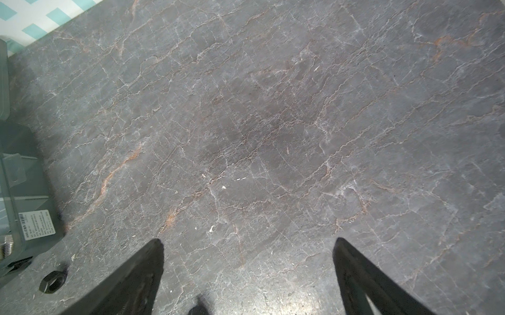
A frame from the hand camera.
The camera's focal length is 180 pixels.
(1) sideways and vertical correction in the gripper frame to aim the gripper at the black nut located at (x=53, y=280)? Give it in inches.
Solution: left 9.6 in; down 5.9 in
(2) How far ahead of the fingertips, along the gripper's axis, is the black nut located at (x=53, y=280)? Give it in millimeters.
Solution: around 70 mm
